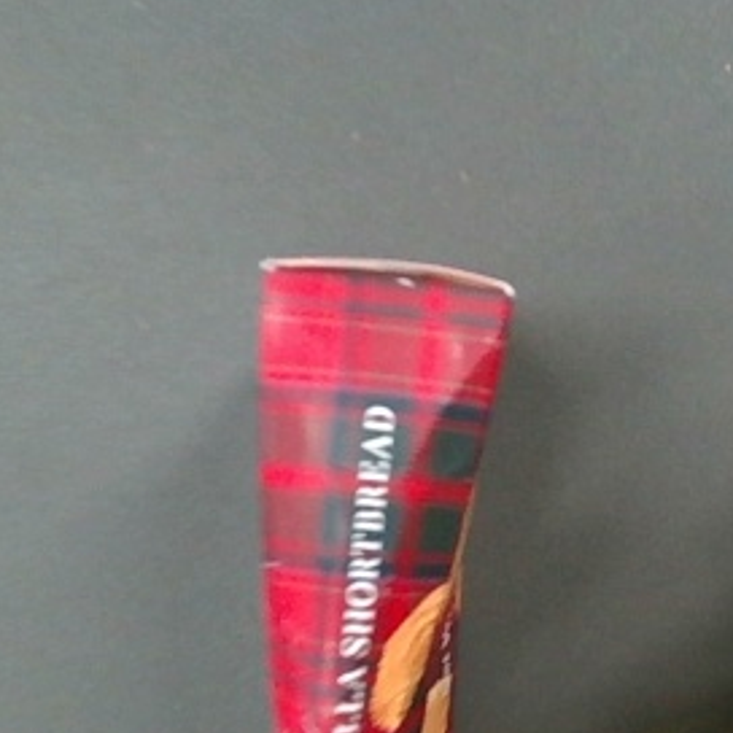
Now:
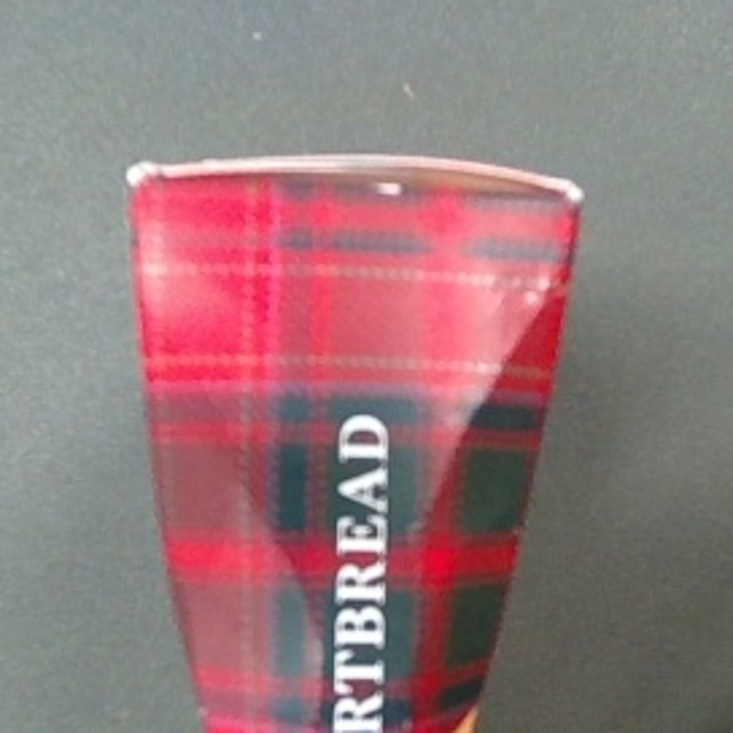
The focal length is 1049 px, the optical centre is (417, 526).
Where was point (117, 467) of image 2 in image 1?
[246, 448]
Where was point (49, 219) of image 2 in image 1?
[201, 268]
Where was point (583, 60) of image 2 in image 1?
[591, 153]
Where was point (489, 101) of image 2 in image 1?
[521, 182]
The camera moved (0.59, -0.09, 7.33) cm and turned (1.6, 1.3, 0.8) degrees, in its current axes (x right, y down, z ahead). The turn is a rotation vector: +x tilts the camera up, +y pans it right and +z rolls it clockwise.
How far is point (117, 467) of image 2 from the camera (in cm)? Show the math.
In image 1: (246, 448)
Lens distortion: small
With the camera's turn undone = (246, 448) rotated by (-1.6, -1.3, -0.8) degrees = (221, 480)
Parallax in x = 221 − 117 = 104 px
Pixels from centre = 221 − 417 = -196 px
Depth = (focal length × move right − pixels from centre × move ahead) / parallax = (1049 × 0.59 − (-196) × 7.33) / 104 = (618.91 − (-1436.68)) / 104 = 2055.59 / 104 = 19.8 cm
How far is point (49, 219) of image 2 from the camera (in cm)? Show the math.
In image 1: (201, 268)
Lens distortion: small
With the camera's turn undone = (201, 268) rotated by (-1.6, -1.3, -0.8) degrees = (174, 301)
Parallax in x = 174 − 49 = 125 px
Pixels from centre = 174 − 417 = -243 px
Depth = (focal length × move right − pixels from centre × move ahead) / parallax = (1049 × 0.59 − (-243) × 7.33) / 125 = (618.91 − (-1781.19)) / 125 = 2400.1 / 125 = 19.2 cm
